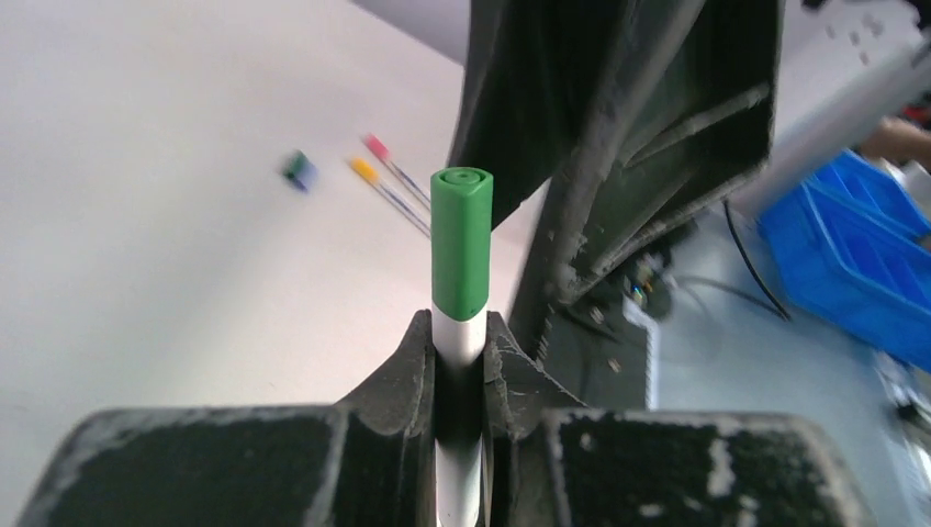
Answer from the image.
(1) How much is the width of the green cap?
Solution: 1.2cm
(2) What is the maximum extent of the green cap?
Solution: 3.2cm
